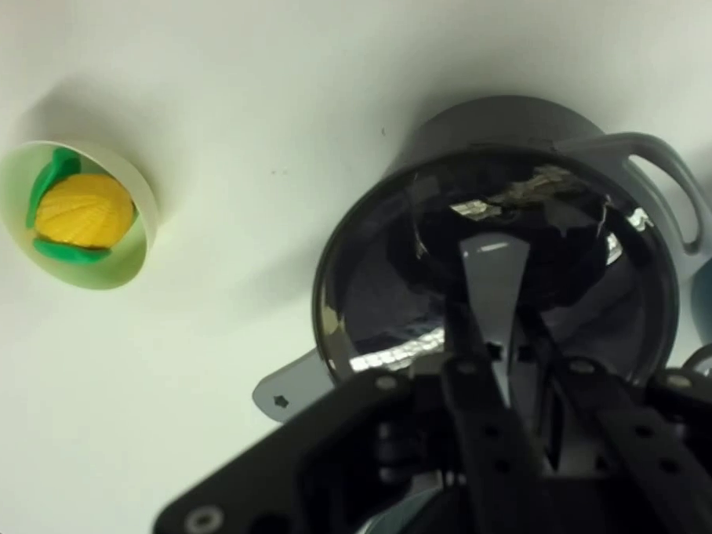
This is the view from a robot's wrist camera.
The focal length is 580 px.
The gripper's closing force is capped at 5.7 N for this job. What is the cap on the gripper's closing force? 5.7 N
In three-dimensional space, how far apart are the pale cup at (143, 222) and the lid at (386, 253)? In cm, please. 14.5 centimeters or so.
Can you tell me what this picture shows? A black gripper reaches over a grey pot with a dark, shiny lid on a white surface, next to a pale green cup holding a yellow object and green pieces.
